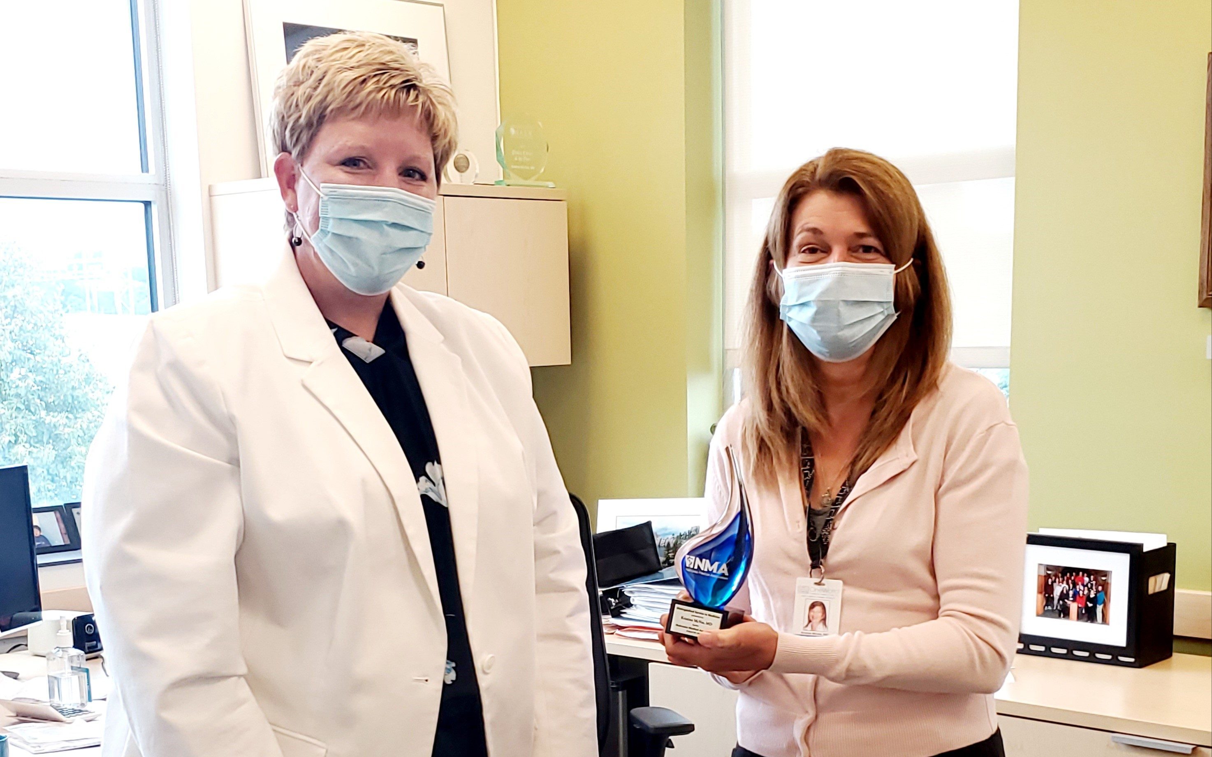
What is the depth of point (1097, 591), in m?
2.496
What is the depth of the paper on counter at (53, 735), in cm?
205.3
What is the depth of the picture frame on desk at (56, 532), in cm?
310.2
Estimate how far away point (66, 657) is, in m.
2.264
